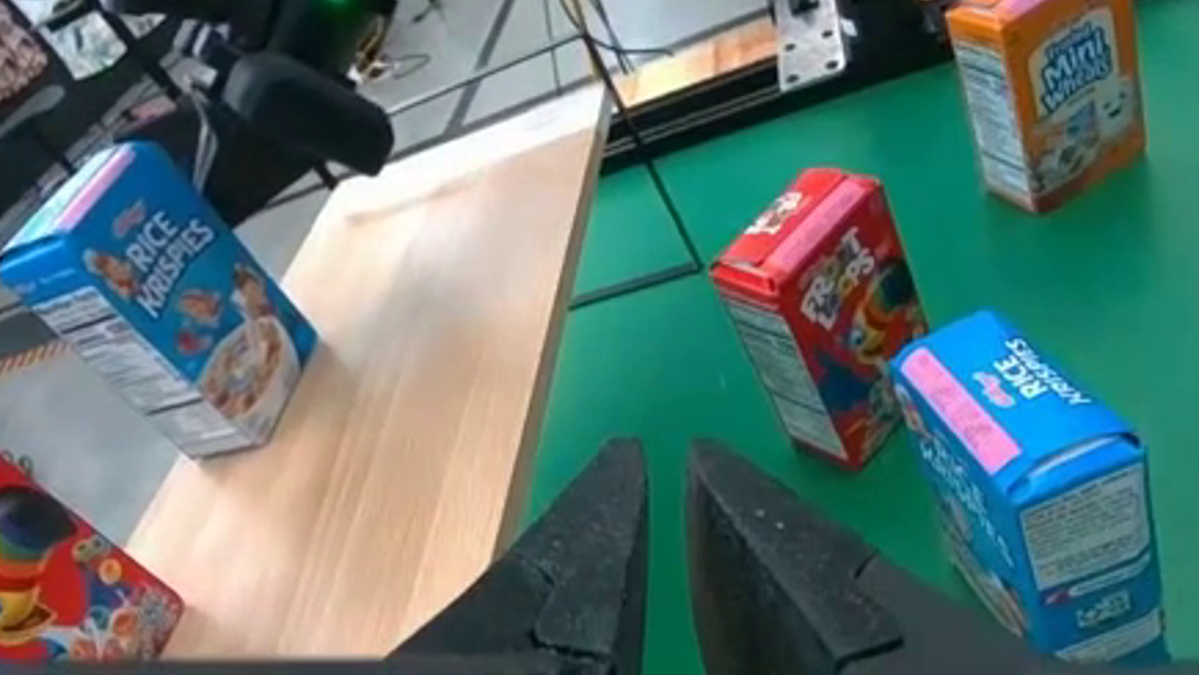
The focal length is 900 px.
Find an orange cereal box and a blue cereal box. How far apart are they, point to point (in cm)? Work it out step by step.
Orange cereal box: at (1046, 48), depth ≈ 43.7 cm
Blue cereal box: at (130, 271), depth ≈ 35.0 cm
Difference in the image plane ≈ 42.2 cm
Depth difference = 43.7 - 35.0 = 8.7 cm
Total distance = sqrt(difference in the image plane^2 + depth difference^2) = sqrt(42.2^2 + 8.7^2) = 43.1 cm
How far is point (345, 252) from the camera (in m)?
0.503
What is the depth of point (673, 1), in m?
3.266
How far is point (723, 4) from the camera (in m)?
3.059
